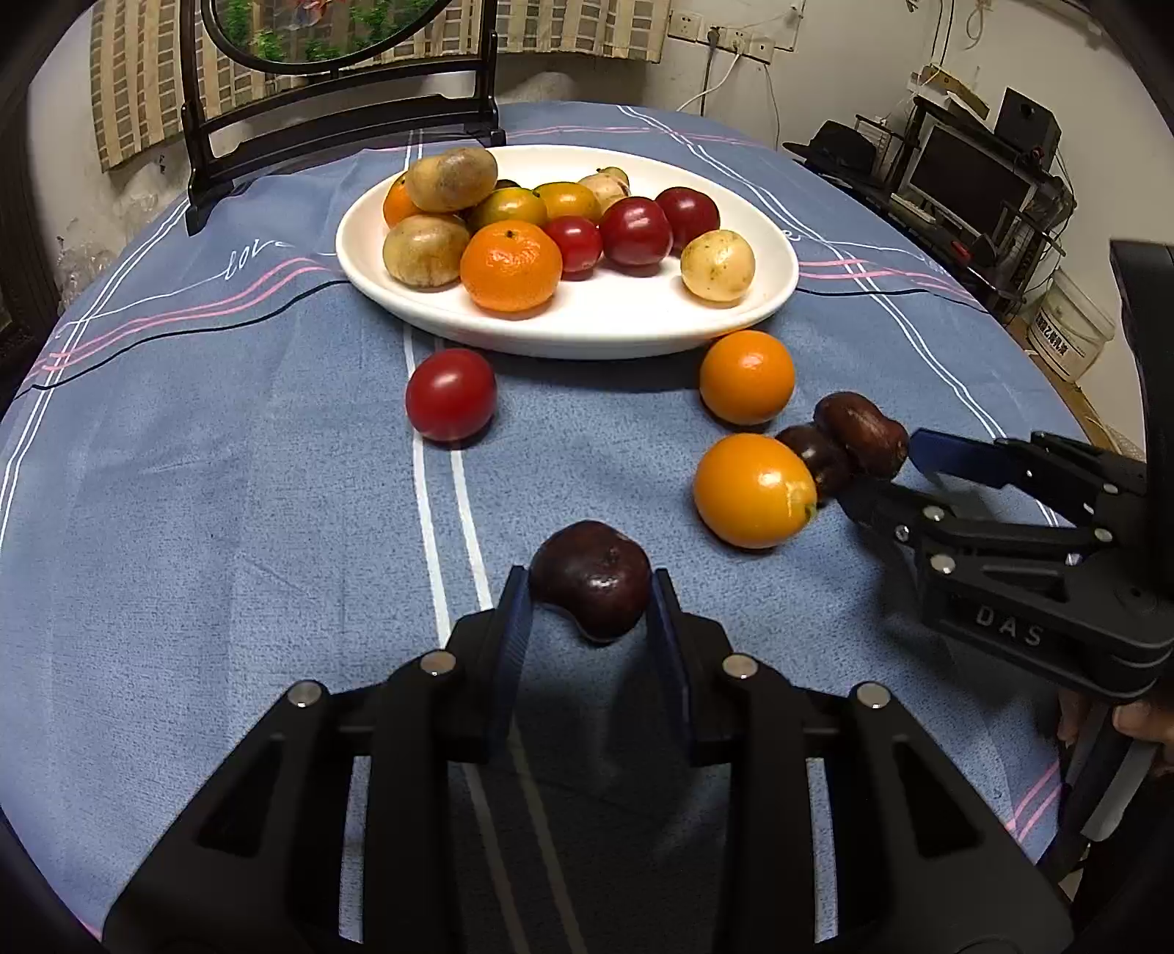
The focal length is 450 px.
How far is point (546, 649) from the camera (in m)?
0.12
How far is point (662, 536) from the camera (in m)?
0.14
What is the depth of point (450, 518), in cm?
13.6
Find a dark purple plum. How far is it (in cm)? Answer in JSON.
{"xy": [591, 576], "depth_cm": 10.6}
